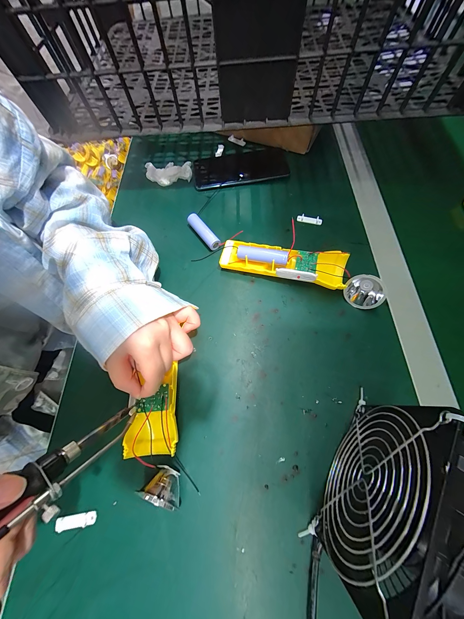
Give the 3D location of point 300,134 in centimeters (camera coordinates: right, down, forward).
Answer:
(11.4, -29.3, 36.4)

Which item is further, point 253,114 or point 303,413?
point 253,114

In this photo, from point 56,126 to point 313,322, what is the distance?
42.6cm

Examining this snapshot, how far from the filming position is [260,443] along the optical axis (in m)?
0.228

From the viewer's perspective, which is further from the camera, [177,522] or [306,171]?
[306,171]

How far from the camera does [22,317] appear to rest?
259 millimetres

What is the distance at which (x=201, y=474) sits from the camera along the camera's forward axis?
21.6cm

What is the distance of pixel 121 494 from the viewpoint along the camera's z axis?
21.6 centimetres

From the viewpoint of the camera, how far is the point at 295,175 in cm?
37.3

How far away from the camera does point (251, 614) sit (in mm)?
180

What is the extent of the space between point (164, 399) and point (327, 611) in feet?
0.706

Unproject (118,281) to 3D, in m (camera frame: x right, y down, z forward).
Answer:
(-0.106, -0.026, 0.205)

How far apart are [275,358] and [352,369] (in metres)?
0.089

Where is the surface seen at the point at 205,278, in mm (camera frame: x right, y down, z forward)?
(-37, -44, 307)

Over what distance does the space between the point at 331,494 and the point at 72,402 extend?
353mm

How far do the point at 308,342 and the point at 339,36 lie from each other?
1.858 feet

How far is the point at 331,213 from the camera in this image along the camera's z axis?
0.339m

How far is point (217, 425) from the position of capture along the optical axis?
0.773ft

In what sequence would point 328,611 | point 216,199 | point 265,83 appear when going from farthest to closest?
point 216,199 → point 265,83 → point 328,611

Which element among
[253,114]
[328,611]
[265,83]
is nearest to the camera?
[328,611]

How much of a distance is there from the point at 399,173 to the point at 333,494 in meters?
0.512

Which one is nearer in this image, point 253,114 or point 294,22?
point 294,22

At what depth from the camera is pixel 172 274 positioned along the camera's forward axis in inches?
12.33
